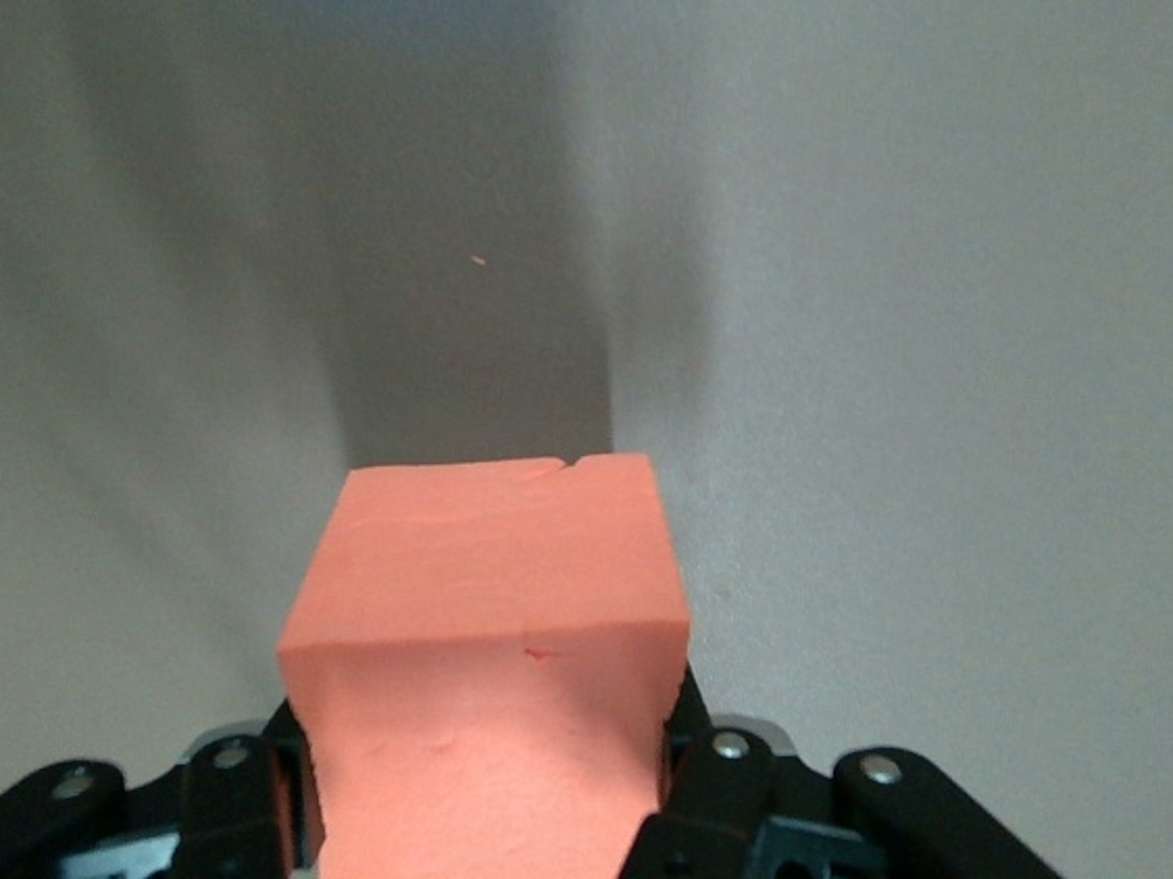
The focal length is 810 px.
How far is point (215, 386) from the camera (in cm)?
20.9
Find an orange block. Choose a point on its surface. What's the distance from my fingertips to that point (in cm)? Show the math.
Where the fingertips would meet: at (504, 675), depth ≈ 16.4 cm
Orange block: at (490, 628), depth ≈ 12.0 cm
Forward = object depth − fingertip depth = 12.0 − 16.4 = -4.4 cm
Right of the fingertips ≈ 0.1 cm
Down from the fingertips ≈ -2.3 cm
Distance = √(forward² + right² + down²) = √((-4.4)² + 0.1² + (-2.3)²) = 5.0 cm
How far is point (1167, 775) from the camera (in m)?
0.23
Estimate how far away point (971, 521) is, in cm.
21.2
